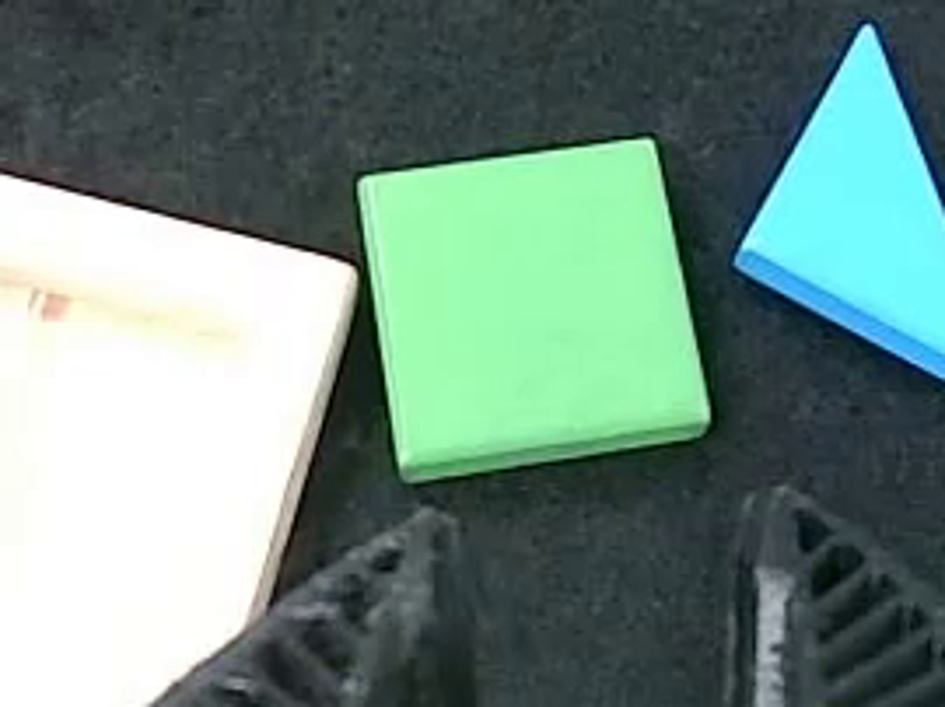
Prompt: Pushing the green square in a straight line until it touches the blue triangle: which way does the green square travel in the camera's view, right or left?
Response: right

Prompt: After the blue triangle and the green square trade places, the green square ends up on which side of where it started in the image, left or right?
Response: right

